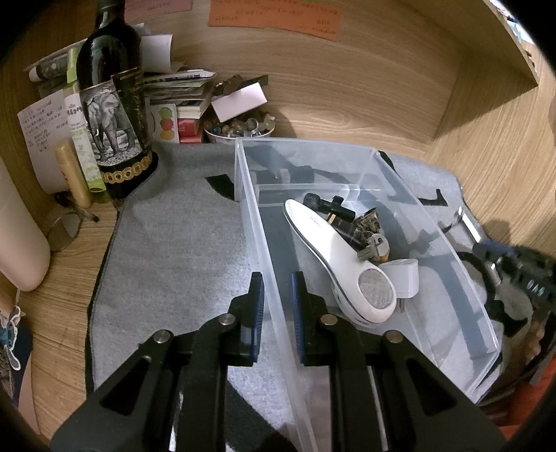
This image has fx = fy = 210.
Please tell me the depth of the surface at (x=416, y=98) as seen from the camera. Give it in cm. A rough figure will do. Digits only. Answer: 33
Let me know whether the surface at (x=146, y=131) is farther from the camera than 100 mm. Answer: Yes.
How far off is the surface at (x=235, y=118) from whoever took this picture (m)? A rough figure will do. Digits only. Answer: 0.28
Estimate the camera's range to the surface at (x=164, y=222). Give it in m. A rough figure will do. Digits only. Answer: 0.20
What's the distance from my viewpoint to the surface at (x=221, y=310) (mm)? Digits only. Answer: 154
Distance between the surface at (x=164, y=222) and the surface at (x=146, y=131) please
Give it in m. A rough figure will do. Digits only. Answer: 0.10
